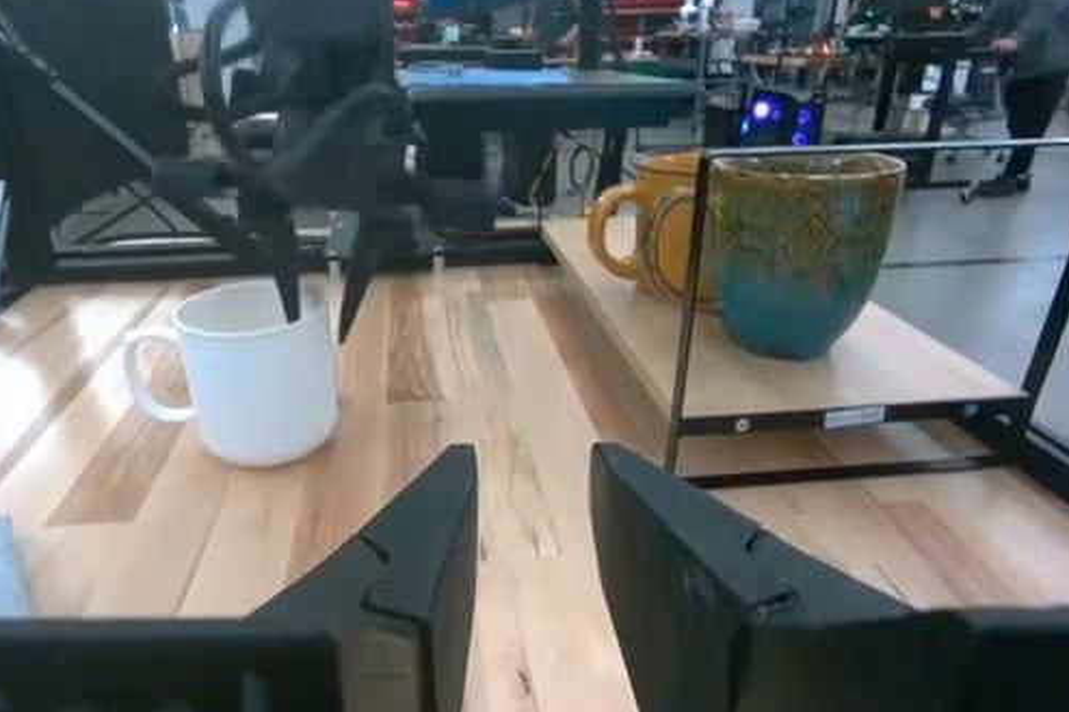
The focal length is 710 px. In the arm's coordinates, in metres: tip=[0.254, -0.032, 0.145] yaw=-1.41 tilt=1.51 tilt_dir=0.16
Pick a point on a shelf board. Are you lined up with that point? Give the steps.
Shelf board: pixel (888, 366)
Going straight down, the gripper lands: below the image
Gap right in the image ≈ 0.248 m
Gap up in the image ≈ 0.286 m
Image right, in the arm's axes = (cos(yaw), sin(yaw)) = (cos(-1.41), sin(-1.41)) = (0.160, -0.987)
Image up, in the arm's axes = (-sin(yaw), cos(yaw)) = (0.987, 0.160)
Move = gap right × image right + gap up × image up = 0.248 × (0.160, -0.987) + 0.286 × (0.987, 0.160) = (0.322, -0.199) m
Goal = tip + move = (0.254, -0.032) + (0.322, -0.199) = (0.576, -0.231) m
Length of the move = √(0.322² + (-0.199)²) = 0.379 m
Lined up (within 0.02 m)? 0.379 ≥ 0.02, so no
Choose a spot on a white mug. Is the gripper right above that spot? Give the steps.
White mug: pixel (258, 362)
Going straight down, the gripper lands: below the image
Gap right in the image ≈ -0.116 m
Gap up in the image ≈ 0.244 m
Image right, in the arm's axes = (cos(yaw), sin(yaw)) = (cos(-1.41), sin(-1.41)) = (0.160, -0.987)
Image up, in the arm's axes = (-sin(yaw), cos(yaw)) = (0.987, 0.160)
Move = gap right × image right + gap up × image up = -0.116 × (0.160, -0.987) + 0.244 × (0.987, 0.160) = (0.222, 0.154) m
Goal = tip + move = (0.254, -0.032) + (0.222, 0.154) = (0.476, 0.122) m
Length of the move = √(0.222² + 0.154²) = 0.270 m
Lined up (within 0.02 m)? 0.270 ≥ 0.02, so no
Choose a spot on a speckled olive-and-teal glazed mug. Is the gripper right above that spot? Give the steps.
Speckled olive-and-teal glazed mug: pixel (801, 211)
Going straight down, the gripper lands: below the image
Gap right in the image ≈ 0.171 m
Gap up in the image ≈ 0.282 m
Image right, in the arm's axes = (cos(yaw), sin(yaw)) = (cos(-1.41), sin(-1.41)) = (0.160, -0.987)
Image up, in the arm's axes = (-sin(yaw), cos(yaw)) = (0.987, 0.160)
Move = gap right × image right + gap up × image up = 0.171 × (0.160, -0.987) + 0.282 × (0.987, 0.160) = (0.306, -0.124) m
Goal = tip + move = (0.254, -0.032) + (0.306, -0.124) = (0.560, -0.156) m
Length of the move = √(0.306² + (-0.124)²) = 0.330 m
Lined up (within 0.02 m)? 0.330 ≥ 0.02, so no
